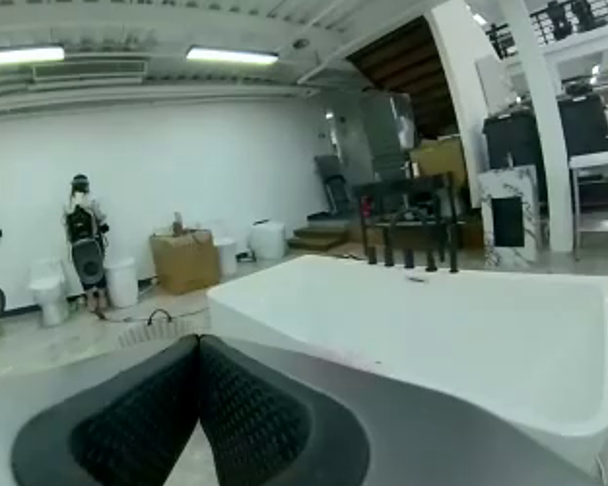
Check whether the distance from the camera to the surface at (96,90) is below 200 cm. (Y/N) N
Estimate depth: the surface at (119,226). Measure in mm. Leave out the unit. 3239
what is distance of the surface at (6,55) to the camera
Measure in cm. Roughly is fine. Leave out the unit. 127
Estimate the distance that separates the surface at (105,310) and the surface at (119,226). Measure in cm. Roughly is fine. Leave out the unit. 113
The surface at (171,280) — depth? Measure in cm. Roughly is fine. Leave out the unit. 308
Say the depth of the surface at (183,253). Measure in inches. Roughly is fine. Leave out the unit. 121
